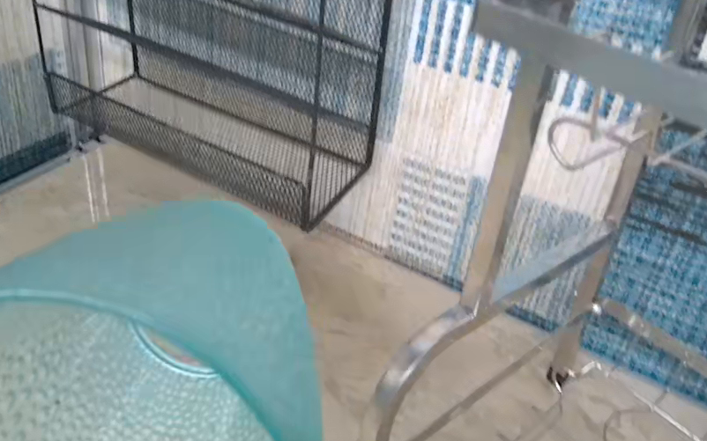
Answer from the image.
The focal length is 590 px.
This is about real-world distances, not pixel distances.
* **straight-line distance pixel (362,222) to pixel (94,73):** 38.8 cm
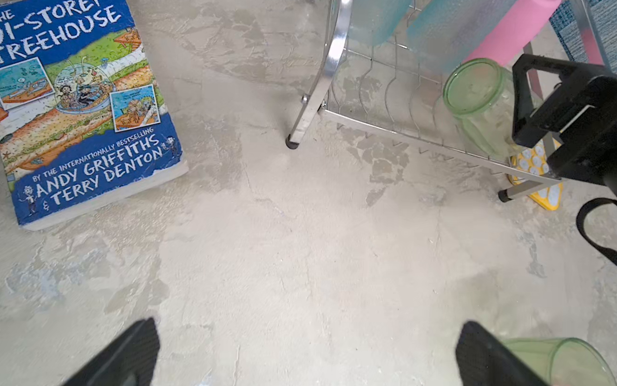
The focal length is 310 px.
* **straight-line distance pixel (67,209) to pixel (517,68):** 38.9 cm
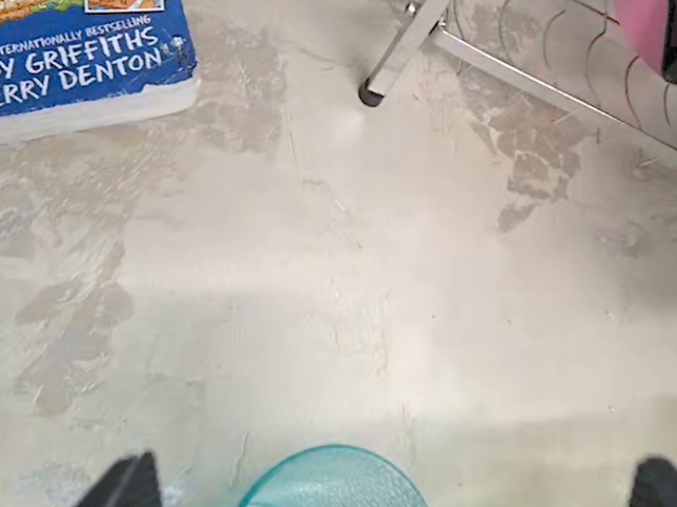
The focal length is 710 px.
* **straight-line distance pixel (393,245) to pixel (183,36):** 15.9 cm
